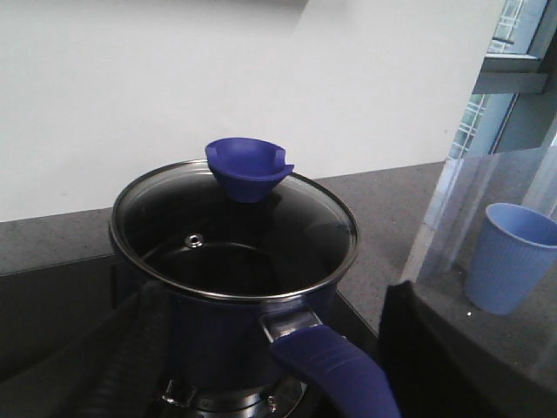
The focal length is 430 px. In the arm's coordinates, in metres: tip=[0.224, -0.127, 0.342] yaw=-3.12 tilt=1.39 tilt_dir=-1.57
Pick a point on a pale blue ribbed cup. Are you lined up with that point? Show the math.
Pale blue ribbed cup: pixel (515, 252)
Going straight down, the gripper lands: below the image
Offset right in the image ≈ 0.257 m
Offset up in the image ≈ 0.251 m
Image right, in the arm's axes = (cos(yaw), sin(yaw)) = (cos(-3.12), sin(-3.12)) = (-1.000, -0.022)
Image up, in the arm's axes = (-sin(yaw), cos(yaw)) = (0.022, -1.000)
Move = offset right * image right + offset up * image up = 0.257 * (-1.000, -0.022) + 0.251 * (0.022, -1.000) = (-0.251, -0.257) m
Target = tip + move = (0.224, -0.127) + (-0.251, -0.257) = (-0.027, -0.384) m
Length of the move = sqrt((-0.251)^2 + (-0.257)^2) = 0.359 m
Lined up (within 0.02 m)? 0.359 >= 0.02, so no
